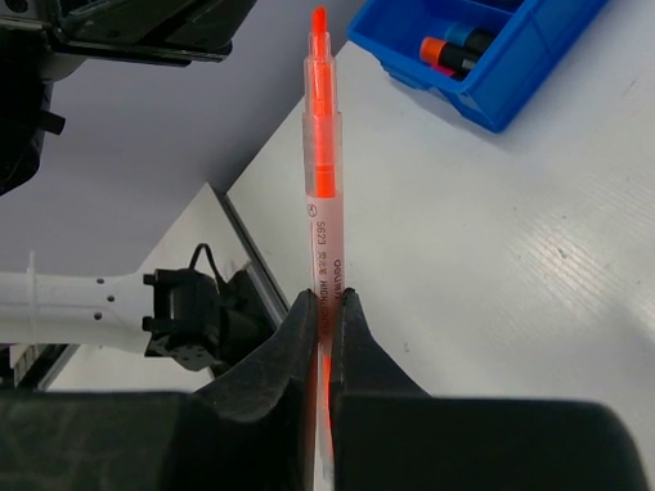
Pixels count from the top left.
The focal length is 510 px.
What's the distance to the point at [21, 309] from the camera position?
Somewhere near 42.3 cm.
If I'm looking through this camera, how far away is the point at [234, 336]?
Around 53.5 cm.
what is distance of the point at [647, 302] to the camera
The point at [647, 302] sits about 34.8 cm away.
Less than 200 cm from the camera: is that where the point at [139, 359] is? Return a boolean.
True
